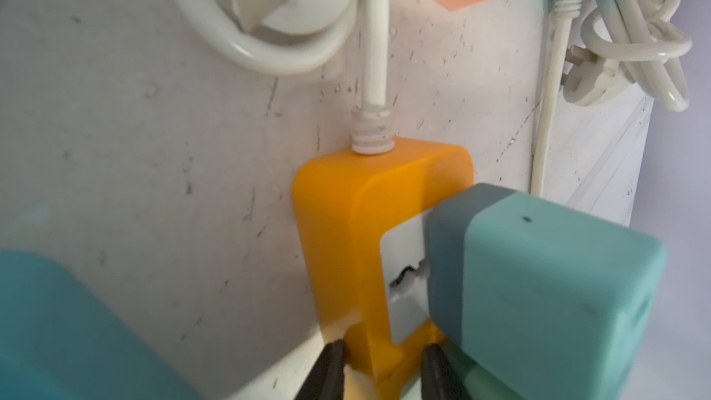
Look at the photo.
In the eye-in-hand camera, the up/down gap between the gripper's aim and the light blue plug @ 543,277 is 1.8 inches up.
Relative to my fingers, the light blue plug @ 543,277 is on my right.
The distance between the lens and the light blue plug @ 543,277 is 2.4 inches.
